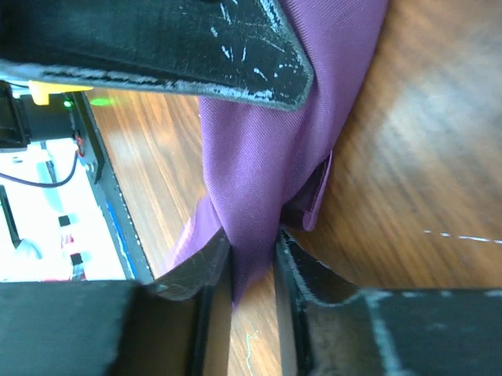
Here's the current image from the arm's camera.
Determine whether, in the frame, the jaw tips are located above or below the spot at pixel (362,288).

above

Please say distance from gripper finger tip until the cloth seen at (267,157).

51 millimetres

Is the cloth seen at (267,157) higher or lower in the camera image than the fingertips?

higher

